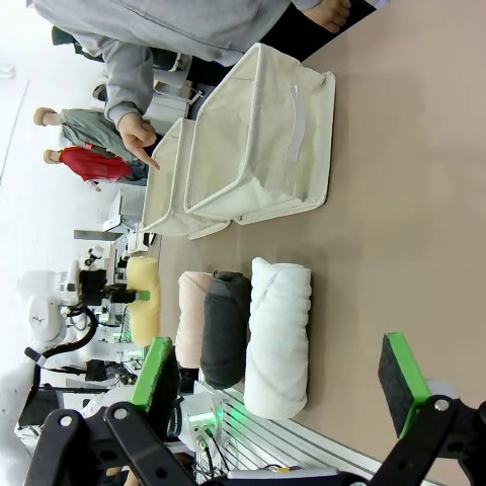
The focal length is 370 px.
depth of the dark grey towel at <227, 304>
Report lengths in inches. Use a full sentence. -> Relative to the camera, the dark grey towel at <227, 304> sits at a depth of 24.1 in.
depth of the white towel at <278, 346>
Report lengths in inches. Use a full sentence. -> Relative to the camera, the white towel at <278, 346> sits at a depth of 18.1 in.
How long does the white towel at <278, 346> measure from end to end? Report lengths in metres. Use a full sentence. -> At its longest, the white towel at <278, 346> measures roughly 0.208 m.
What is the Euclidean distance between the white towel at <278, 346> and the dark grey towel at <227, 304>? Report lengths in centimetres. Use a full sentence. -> Going straight from the white towel at <278, 346> to the dark grey towel at <227, 304> covers 18.1 cm.
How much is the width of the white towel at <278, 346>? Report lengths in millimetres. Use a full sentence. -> To grasp the white towel at <278, 346>, the gripper must open about 74 mm.
